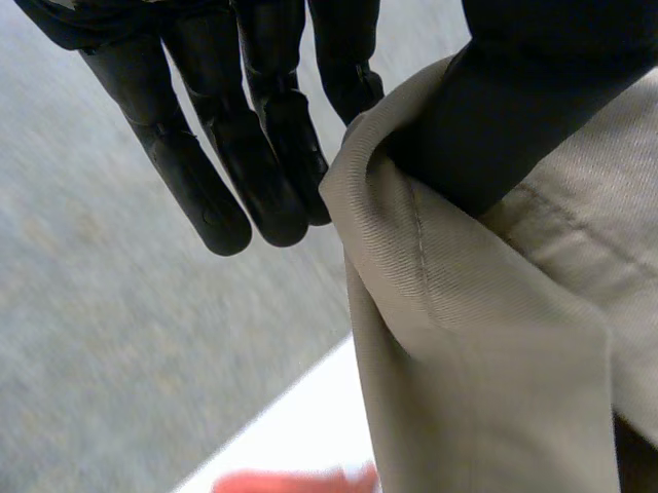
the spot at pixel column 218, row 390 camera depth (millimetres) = 667
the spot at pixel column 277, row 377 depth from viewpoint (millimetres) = 704
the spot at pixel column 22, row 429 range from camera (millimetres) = 566
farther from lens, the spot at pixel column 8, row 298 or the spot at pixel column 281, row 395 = spot at pixel column 281, row 395
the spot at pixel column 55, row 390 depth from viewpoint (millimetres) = 578
